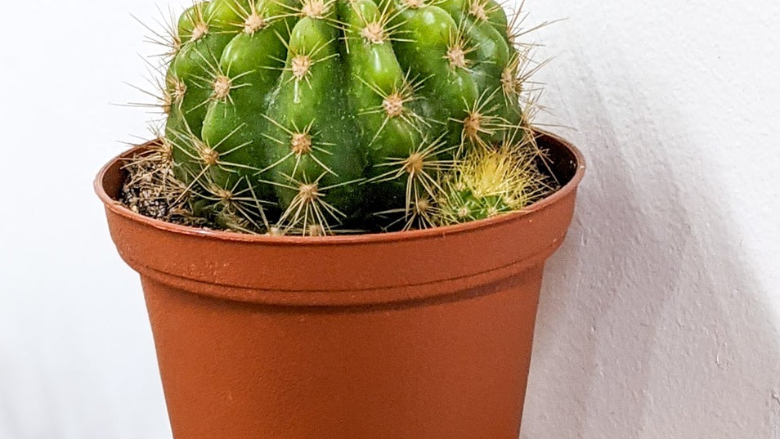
(1) Distance of the pot rim from the lens in cm?
Solution: 32.1 centimeters, roughly.
(2) wondering how long the pot rim is
[cm]
Solution: I make the pot rim about 8.2 centimeters.
(3) Looking at this photo, what's the depth of the terracotta plastic pot in cm?
Solution: Depth: 33.7 centimeters.
